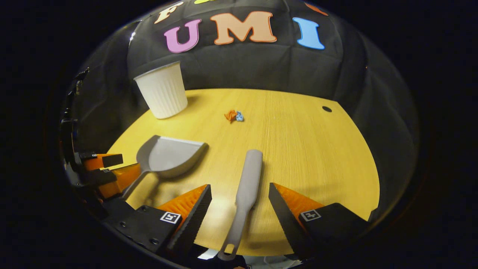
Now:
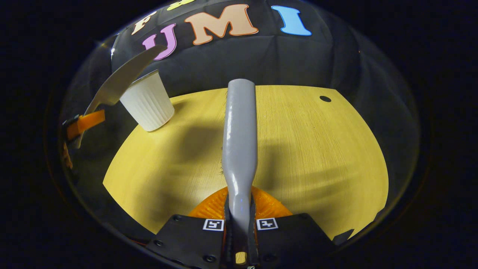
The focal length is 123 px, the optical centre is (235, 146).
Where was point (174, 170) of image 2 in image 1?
hidden
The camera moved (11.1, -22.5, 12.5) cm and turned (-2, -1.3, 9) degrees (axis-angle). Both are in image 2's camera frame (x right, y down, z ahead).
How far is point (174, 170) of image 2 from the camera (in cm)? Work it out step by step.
In image 1: hidden, so can't triangulate
Depth by eye: about 22.7 cm
